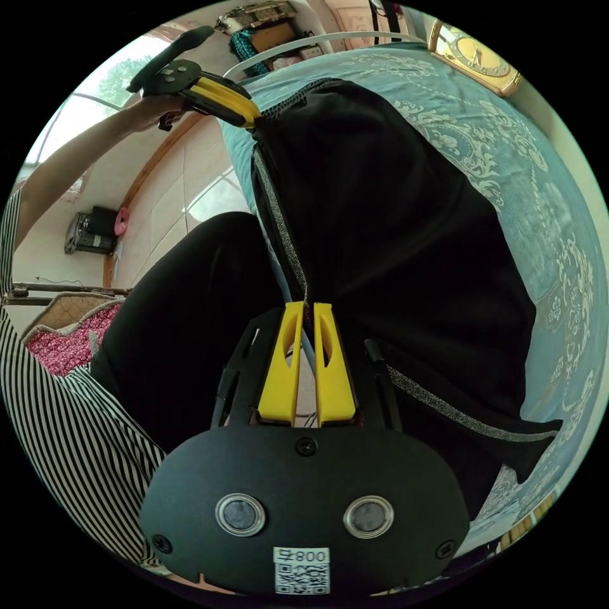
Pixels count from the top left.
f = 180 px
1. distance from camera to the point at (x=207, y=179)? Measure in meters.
around 1.32 m
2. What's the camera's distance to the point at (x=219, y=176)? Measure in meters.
around 1.26 m
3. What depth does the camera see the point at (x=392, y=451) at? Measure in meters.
around 0.04 m
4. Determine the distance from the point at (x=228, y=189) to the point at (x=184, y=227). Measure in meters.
around 0.58 m
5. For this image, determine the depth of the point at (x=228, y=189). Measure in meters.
around 1.22 m
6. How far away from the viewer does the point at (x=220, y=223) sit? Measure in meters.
around 0.25 m
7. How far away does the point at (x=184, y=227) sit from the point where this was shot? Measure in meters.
around 1.39 m
